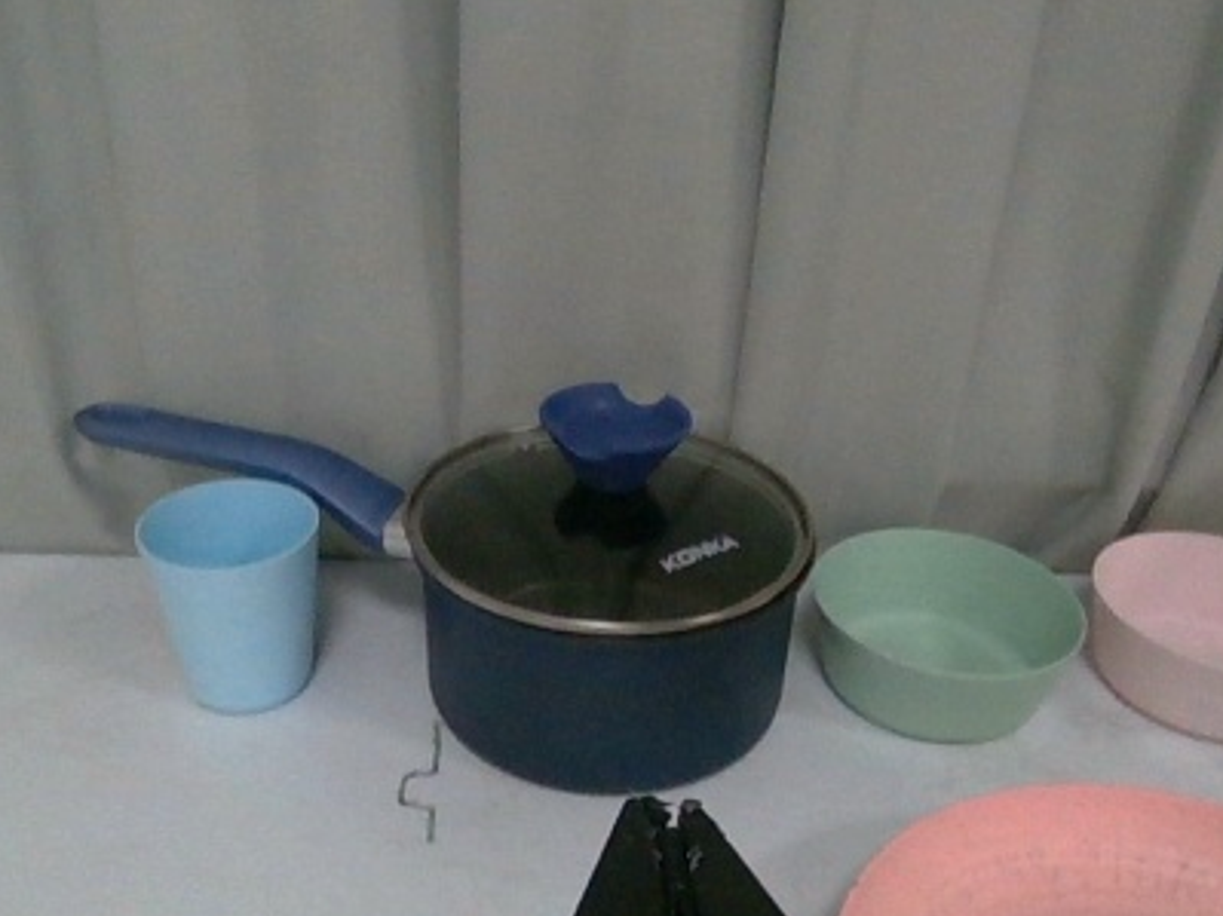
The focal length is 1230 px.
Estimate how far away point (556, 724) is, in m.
0.479
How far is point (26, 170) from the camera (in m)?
0.511
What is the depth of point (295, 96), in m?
0.489
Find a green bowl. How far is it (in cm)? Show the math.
Location: (951, 632)
Edges: (822, 634), (1083, 634)
Size in the image = 1083 − 822 = 261 px
True size ≈ 11.4 cm
Depth = focal length × true size / size in the image = 1230 × 11.4 / 261 = 53.7 cm
